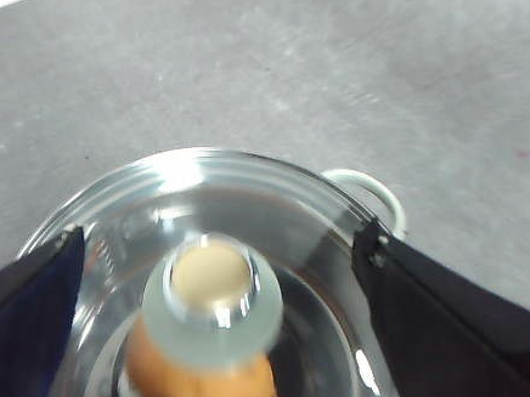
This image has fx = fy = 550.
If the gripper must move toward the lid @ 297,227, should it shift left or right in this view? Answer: right
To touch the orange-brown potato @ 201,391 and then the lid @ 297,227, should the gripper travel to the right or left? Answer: right
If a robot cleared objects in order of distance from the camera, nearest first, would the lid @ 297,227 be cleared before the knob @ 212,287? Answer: no
